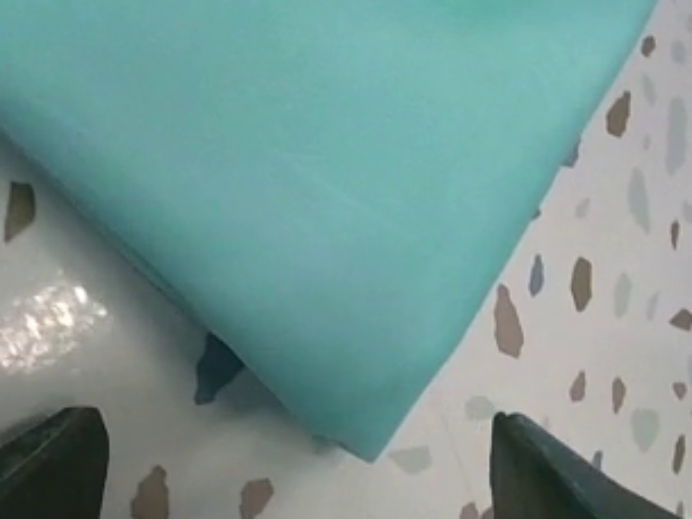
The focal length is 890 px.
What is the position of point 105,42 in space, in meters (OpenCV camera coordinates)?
(-0.036, -0.032, 0.132)

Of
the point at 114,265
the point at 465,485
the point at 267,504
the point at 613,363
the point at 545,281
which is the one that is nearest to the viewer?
the point at 114,265

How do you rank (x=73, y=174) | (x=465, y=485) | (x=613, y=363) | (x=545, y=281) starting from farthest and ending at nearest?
(x=613, y=363)
(x=545, y=281)
(x=465, y=485)
(x=73, y=174)

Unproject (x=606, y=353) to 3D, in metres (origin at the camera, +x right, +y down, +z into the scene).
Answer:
(0.081, 0.030, 0.275)

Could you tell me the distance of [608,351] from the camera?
0.907 ft

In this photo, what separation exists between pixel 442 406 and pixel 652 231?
119mm

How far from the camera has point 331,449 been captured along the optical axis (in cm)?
19.2

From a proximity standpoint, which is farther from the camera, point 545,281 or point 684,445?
point 684,445

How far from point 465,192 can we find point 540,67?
40mm

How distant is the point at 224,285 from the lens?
14.7 centimetres

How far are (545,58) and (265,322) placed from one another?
0.096m

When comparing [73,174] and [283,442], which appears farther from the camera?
[283,442]

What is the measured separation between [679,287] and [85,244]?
226mm

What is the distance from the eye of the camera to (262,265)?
0.488ft

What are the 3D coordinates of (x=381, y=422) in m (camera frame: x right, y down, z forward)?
(0.007, 0.032, 0.176)

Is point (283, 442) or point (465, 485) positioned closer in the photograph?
point (283, 442)

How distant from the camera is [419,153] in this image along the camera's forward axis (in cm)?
17.5

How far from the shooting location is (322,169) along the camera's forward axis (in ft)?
0.516

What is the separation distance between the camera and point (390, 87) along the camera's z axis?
0.555 ft

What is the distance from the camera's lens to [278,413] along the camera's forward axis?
182 millimetres

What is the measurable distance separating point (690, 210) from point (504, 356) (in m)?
0.122

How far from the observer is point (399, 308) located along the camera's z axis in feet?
0.563

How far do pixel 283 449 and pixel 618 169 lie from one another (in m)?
0.154
